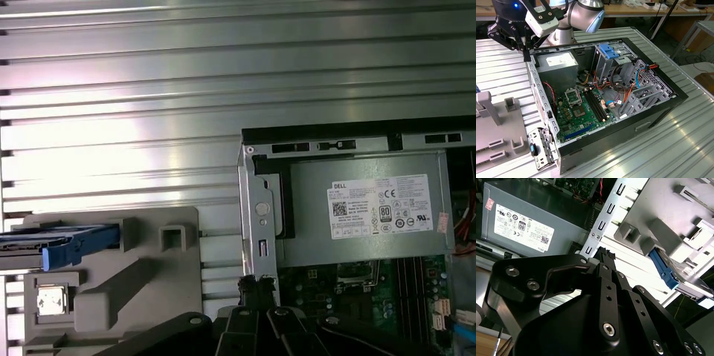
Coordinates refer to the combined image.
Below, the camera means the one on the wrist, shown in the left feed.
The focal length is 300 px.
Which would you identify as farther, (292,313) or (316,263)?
(316,263)

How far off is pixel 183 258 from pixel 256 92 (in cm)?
23.0

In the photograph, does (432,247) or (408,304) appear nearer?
(432,247)

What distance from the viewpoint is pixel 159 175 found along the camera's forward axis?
375 mm

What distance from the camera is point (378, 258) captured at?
21.7 centimetres

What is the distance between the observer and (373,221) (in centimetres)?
21.8

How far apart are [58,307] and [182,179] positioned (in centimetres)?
21.1

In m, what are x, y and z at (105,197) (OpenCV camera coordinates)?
(-0.168, 0.020, 0.373)

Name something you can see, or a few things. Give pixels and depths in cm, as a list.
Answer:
- grey holder (149, 290): 36.2 cm
- disk (70, 247): 23.1 cm

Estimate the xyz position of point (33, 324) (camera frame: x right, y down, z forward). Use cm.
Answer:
(-24.4, 17.1, 34.6)

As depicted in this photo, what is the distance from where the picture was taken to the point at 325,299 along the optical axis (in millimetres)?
351

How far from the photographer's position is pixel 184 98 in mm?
380

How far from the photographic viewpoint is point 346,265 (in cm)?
35.0

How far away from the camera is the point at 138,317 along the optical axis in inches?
14.19

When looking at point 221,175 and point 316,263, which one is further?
point 221,175

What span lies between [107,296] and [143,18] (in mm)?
344

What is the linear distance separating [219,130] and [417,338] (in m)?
0.352

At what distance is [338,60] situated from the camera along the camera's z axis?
38.5cm
